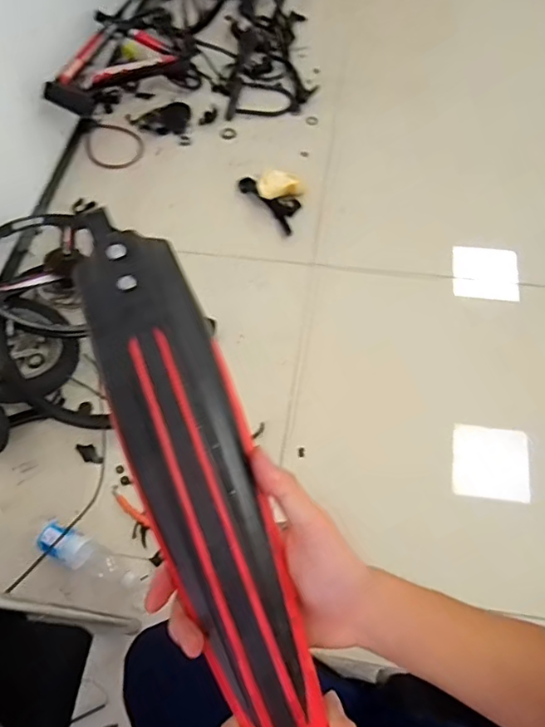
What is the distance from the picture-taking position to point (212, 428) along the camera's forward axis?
328 mm

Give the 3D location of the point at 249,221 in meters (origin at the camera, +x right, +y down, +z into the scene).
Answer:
(-0.064, -0.396, 1.523)

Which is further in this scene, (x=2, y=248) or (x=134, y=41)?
(x=134, y=41)

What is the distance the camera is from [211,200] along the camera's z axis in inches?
62.26

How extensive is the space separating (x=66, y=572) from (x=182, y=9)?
1.871 m

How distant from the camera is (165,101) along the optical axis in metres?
1.841

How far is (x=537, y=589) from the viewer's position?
1155mm

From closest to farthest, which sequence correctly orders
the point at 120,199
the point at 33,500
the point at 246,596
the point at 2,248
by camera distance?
the point at 246,596 < the point at 33,500 < the point at 2,248 < the point at 120,199

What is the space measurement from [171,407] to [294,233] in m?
1.234

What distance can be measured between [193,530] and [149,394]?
85 mm

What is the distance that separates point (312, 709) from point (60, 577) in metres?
0.861

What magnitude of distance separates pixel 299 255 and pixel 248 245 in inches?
5.65

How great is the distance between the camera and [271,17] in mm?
1923

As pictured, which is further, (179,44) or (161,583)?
(179,44)

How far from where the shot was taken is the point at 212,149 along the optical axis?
1644mm

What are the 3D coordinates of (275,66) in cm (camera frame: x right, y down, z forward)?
(1.0, -99.6, 183.8)

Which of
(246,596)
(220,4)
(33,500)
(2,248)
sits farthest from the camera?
(220,4)

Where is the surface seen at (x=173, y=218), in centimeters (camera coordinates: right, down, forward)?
(-29.1, -42.3, 160.7)

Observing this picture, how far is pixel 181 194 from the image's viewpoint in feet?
5.327

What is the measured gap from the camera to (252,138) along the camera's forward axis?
5.566 ft

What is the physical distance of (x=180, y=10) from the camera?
1.951 m

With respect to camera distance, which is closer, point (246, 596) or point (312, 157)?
point (246, 596)

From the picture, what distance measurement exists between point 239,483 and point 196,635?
0.306ft
